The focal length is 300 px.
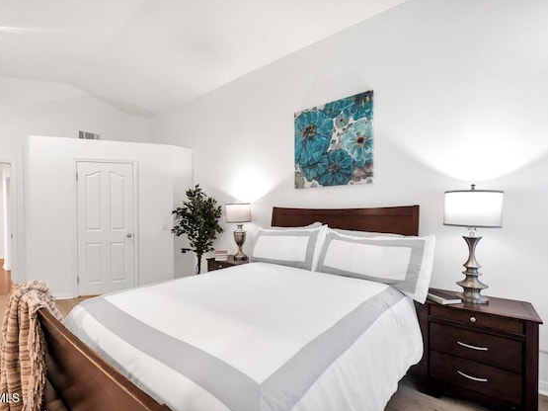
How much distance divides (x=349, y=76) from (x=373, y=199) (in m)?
1.23

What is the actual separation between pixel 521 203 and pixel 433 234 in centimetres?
59

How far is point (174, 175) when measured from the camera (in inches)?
188

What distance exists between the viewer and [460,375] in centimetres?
193

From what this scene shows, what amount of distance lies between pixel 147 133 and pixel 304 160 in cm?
392

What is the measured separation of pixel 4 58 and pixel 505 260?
592 cm

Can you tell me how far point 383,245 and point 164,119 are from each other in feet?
15.5

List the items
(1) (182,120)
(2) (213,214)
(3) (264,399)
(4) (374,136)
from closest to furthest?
(3) (264,399) < (4) (374,136) < (2) (213,214) < (1) (182,120)

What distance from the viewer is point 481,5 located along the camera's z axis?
231 centimetres

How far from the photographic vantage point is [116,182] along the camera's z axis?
446 centimetres

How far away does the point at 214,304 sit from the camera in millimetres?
1625

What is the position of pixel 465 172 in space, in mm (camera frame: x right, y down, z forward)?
(1469, -255, 2393)

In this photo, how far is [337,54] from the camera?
3.11m

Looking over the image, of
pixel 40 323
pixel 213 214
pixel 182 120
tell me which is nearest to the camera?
pixel 40 323

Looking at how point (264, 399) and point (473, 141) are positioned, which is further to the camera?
point (473, 141)

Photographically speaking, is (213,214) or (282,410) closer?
(282,410)

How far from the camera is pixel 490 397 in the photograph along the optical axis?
1835 millimetres

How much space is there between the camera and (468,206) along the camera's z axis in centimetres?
201

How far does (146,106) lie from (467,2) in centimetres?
479

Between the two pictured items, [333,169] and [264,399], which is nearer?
[264,399]

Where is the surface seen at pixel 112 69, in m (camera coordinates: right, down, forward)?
(-2.36, -1.97, 4.32)

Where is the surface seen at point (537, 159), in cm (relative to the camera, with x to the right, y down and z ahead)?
(178, -31, 213)

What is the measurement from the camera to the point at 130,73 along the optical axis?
4.38m
